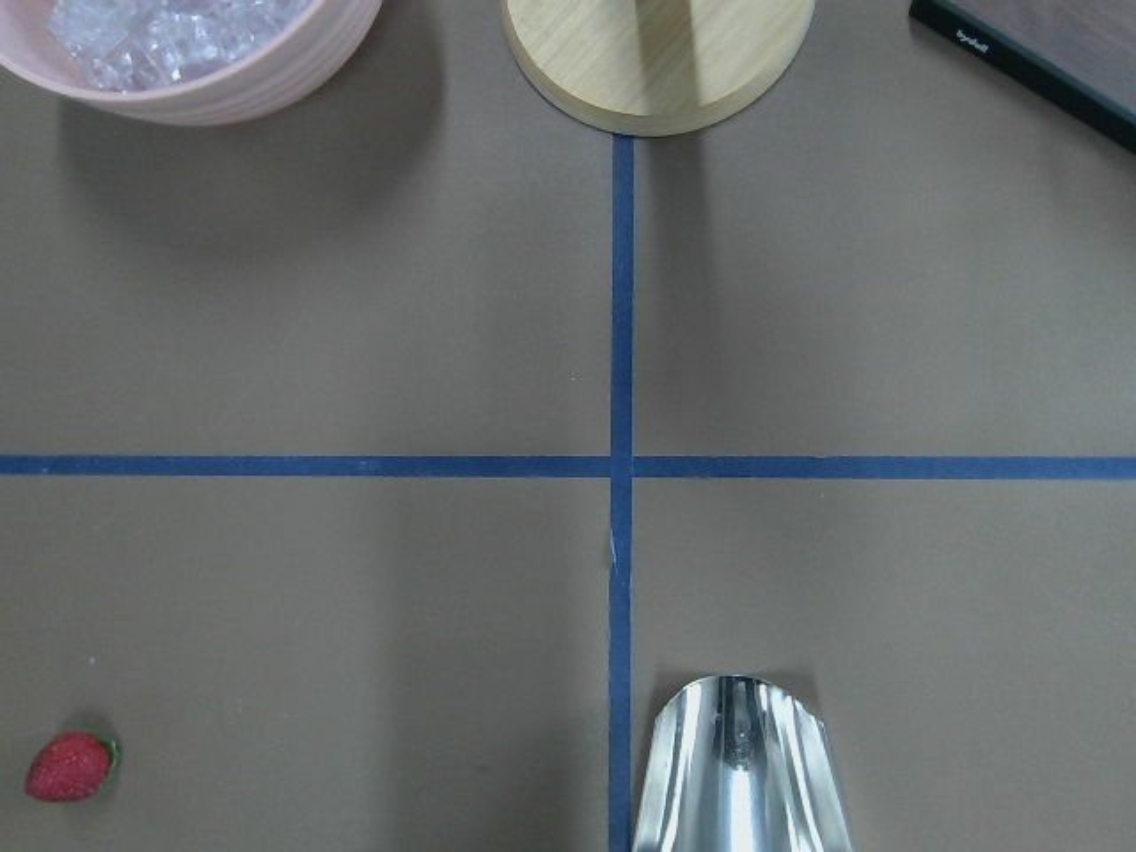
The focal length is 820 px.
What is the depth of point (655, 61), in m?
0.381
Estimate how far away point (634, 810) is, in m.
0.367
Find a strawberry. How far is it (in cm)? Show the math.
Location: (73, 764)
Opposite edges: (71, 733), (71, 799)
Apparent span = 799 - 733 = 66 px
Physical span ≈ 2.9 cm
Depth = focal length · physical span / apparent span = 820 · 2.9 / 66 = 36.0 cm
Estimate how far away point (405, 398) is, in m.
0.394
